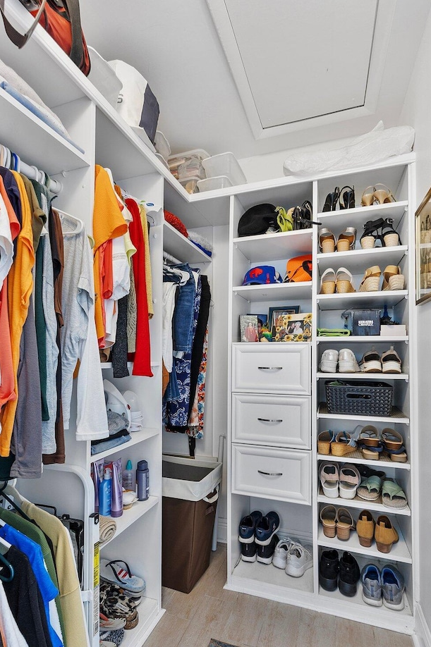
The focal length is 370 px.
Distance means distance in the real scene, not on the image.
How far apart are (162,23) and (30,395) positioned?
1.61 m

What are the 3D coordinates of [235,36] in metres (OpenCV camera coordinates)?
(0.09, -1.27, 1.63)

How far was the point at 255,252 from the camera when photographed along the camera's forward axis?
92.3 inches

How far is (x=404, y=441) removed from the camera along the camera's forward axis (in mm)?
1922

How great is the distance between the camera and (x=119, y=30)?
5.29 ft

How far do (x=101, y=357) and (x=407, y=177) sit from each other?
169 cm

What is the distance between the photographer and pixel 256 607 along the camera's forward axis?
1.84 metres

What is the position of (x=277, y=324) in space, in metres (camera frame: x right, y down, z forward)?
(0.37, 0.01, 2.22)

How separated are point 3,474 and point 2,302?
48 cm

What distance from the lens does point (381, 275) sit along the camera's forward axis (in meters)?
2.05

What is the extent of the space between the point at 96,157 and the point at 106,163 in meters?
0.07

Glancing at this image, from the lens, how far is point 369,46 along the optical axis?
1693 mm

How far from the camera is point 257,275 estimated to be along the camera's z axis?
7.15ft

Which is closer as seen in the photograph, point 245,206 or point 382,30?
point 382,30

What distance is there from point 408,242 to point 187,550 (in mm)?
1932

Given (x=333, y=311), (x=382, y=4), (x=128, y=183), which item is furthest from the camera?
(x=333, y=311)

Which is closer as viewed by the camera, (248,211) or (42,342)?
(42,342)

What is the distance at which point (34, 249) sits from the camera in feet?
3.35

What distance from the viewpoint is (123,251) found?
140cm

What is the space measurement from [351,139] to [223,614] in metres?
2.77

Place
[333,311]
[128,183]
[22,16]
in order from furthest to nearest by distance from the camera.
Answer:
[333,311], [128,183], [22,16]

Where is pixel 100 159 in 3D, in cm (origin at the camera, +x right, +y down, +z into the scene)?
(-55, -78, 175)

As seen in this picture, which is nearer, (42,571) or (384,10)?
(42,571)
